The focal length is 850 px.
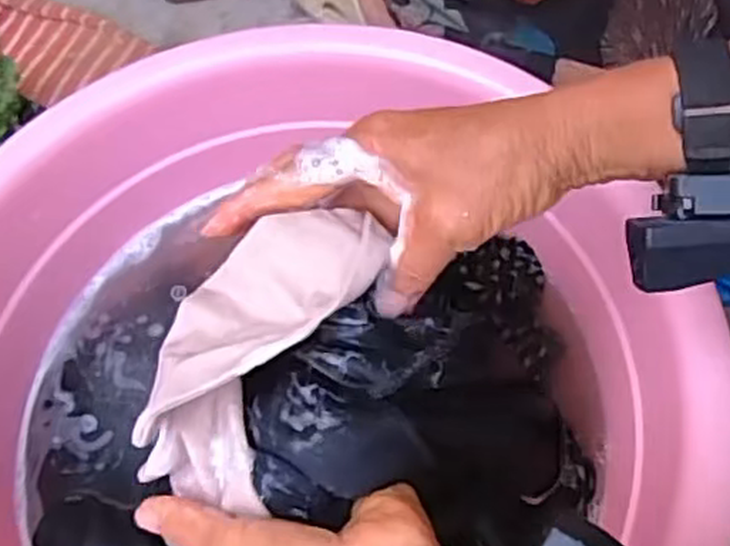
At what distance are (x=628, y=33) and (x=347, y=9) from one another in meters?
0.351

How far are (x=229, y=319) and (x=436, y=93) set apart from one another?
262 mm

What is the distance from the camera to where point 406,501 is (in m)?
0.349

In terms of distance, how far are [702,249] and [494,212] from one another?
0.272 ft

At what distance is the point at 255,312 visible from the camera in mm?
379

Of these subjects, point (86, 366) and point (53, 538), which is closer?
point (53, 538)

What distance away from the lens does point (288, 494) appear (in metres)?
0.354

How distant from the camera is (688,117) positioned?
0.332 meters

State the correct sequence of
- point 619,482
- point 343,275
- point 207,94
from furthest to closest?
point 207,94, point 619,482, point 343,275

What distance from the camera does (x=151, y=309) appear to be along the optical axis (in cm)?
62.0

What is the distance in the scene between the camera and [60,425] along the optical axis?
0.588m

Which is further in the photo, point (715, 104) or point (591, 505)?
point (591, 505)

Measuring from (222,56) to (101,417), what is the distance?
26.2 centimetres

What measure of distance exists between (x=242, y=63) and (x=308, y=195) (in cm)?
22.7

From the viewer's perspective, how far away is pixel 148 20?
84.0cm

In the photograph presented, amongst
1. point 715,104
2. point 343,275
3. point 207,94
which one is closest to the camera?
point 715,104

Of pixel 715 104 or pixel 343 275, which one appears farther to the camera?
pixel 343 275

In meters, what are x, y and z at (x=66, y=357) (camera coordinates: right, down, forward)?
(-0.214, 0.060, 0.609)

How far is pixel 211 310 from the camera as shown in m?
0.385

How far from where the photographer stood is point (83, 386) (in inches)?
23.66

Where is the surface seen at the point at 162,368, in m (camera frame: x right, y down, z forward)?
(-0.087, 0.041, 0.365)

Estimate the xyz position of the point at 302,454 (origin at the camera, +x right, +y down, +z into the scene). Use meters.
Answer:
(-0.026, 0.076, 0.359)

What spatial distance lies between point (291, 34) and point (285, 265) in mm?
260
